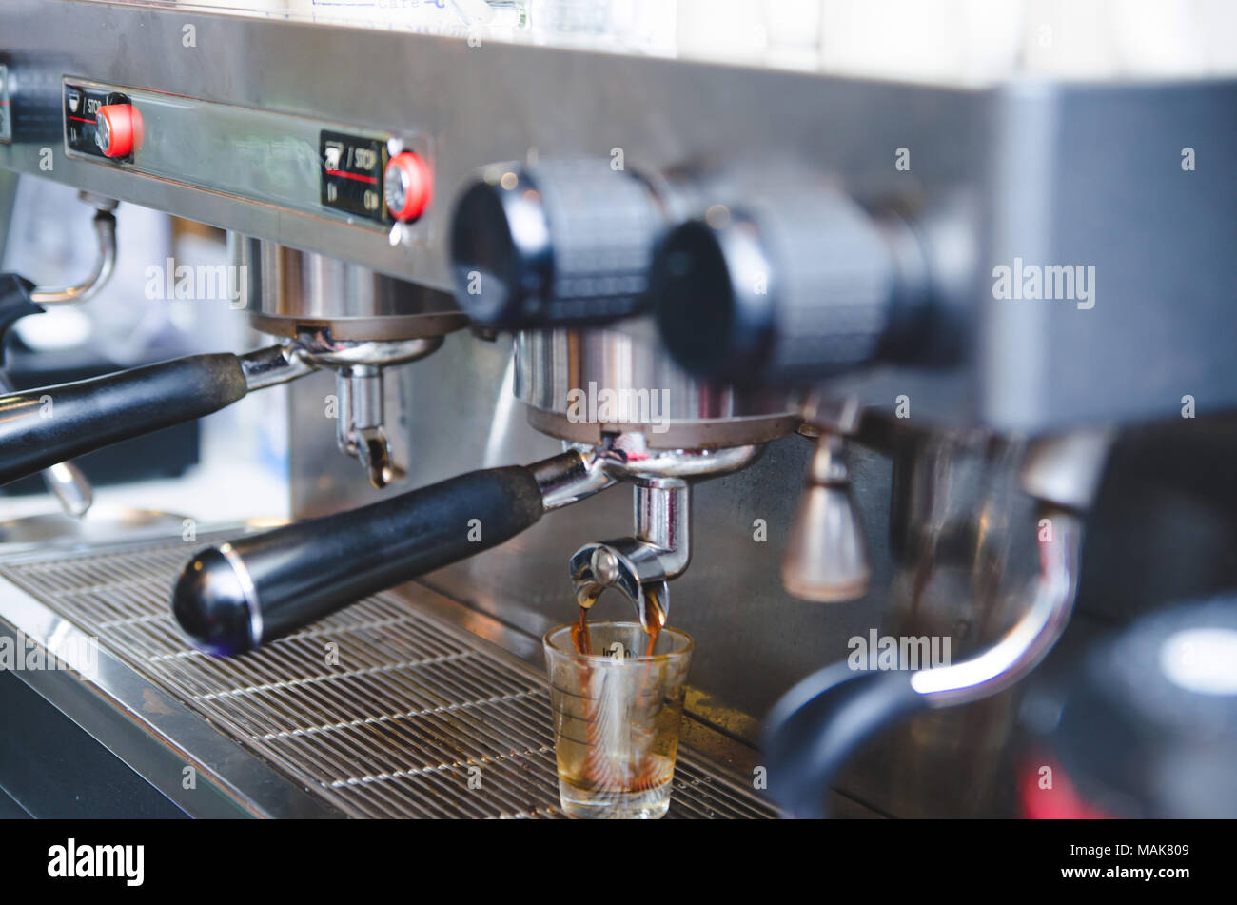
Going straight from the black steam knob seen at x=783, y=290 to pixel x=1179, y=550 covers 24.9 cm.
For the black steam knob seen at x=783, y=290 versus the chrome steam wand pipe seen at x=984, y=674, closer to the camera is the black steam knob.
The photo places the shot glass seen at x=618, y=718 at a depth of 75.0 cm.
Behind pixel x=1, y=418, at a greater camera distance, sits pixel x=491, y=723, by 13.6 cm.
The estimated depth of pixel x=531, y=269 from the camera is 49.5 cm.
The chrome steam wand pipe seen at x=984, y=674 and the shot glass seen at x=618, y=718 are 20.3 cm apart.
